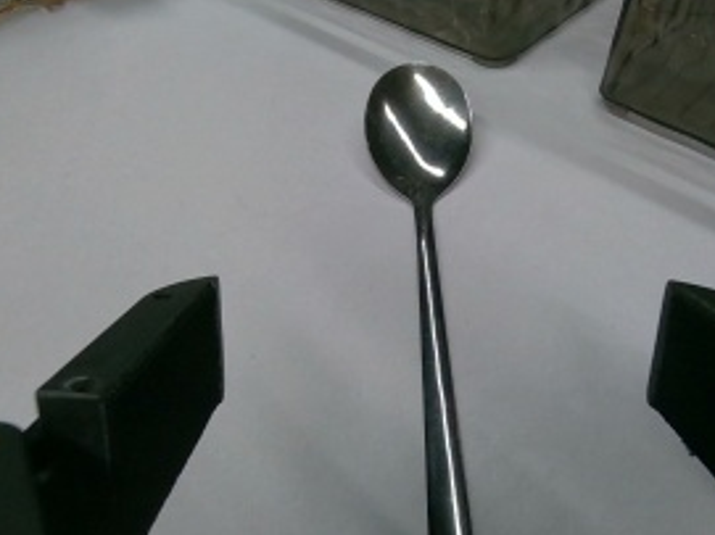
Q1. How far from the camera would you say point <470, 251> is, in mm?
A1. 167 millimeters from the camera.

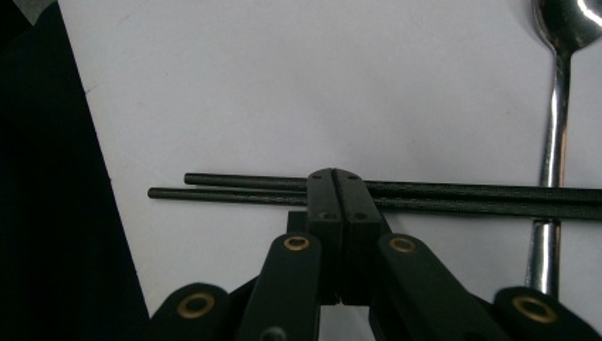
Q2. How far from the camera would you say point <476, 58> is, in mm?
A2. 125 millimeters from the camera.

